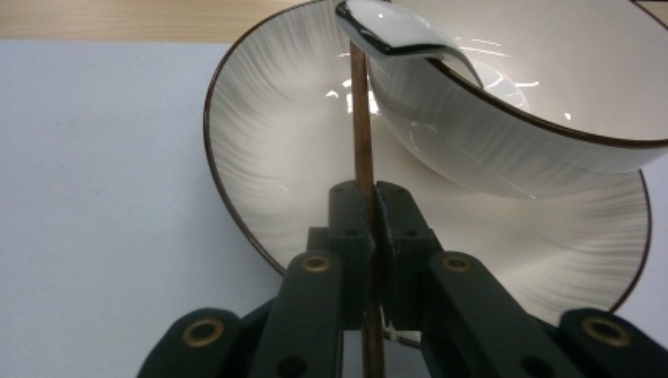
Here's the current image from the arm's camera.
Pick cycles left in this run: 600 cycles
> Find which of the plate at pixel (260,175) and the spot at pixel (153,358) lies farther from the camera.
That would be the plate at pixel (260,175).
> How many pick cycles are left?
600 cycles
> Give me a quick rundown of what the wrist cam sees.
A dark gripper is holding a thin brown stick, likely a chopstick, upright in the frame. Behind it are a pale bowl and plate with brown rims, plus a glossy white piece with a dark edge that looks like a spoon. They're on a plain white surface, with light wood at the top edge.
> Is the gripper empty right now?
No, it's holding something.
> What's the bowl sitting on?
The plate.
